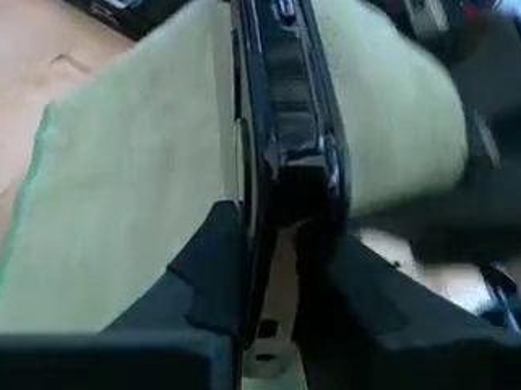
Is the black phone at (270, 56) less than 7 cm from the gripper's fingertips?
Yes

